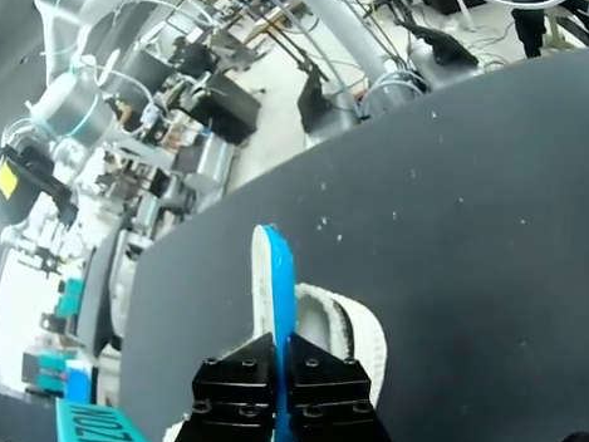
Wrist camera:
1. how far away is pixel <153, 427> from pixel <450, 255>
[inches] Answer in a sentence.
The straight-line distance between pixel <450, 255> and pixel <153, 427> is 17.9 inches.
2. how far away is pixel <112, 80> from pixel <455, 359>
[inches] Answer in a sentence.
The straight-line distance between pixel <455, 359> and pixel <112, 80> is 242.4 inches.
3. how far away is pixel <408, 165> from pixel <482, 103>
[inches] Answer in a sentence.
The straight-line distance between pixel <482, 103> and pixel <408, 165> is 3.7 inches.
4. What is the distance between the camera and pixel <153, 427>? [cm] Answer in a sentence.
The depth of pixel <153, 427> is 27.6 centimeters.
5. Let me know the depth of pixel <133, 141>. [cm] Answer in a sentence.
Pixel <133, 141> lies at roughly 176.8 centimeters from the camera.
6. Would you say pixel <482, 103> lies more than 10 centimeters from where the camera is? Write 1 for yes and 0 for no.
1
